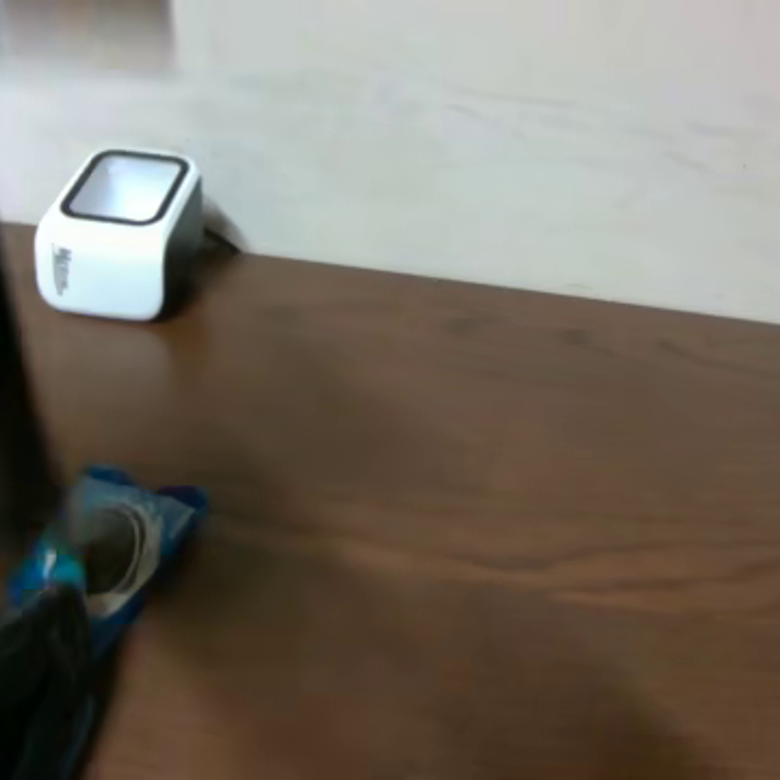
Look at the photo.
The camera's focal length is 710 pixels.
Q1. A rope from the camera is just long enough to reach the blue packet near <120, 540>. Would it reach the scanner too? Return JSON.
A1. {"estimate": "no"}

Q2. Towing the blue packet near <120, 540> and the scanner away from the lens together, is the blue packet near <120, 540> the trailing one? Return JSON.
A2. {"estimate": "yes"}

Q3. Would a gripper nudging the blue packet near <120, 540> straight to the image's closest side edge push it left or right? Return JSON.
A3. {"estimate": "left"}

Q4. Relative to the scanner, is a leftward gripper move in the camera view a move away from or toward it? Return JSON.
A4. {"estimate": "toward"}

Q5. Scanning this photo from top to bottom, which do you reach first, the blue packet near <120, 540> or the scanner? Return JSON.
A5. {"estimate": "the scanner"}

